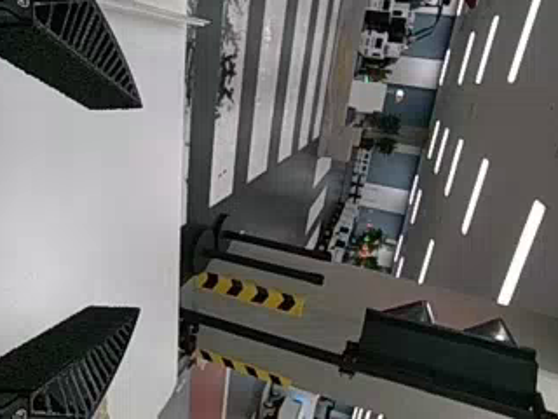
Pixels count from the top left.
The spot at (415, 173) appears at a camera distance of 1499.4cm.
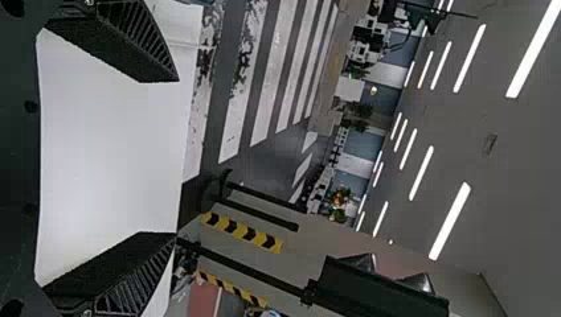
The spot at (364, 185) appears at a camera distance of 1550.7cm.
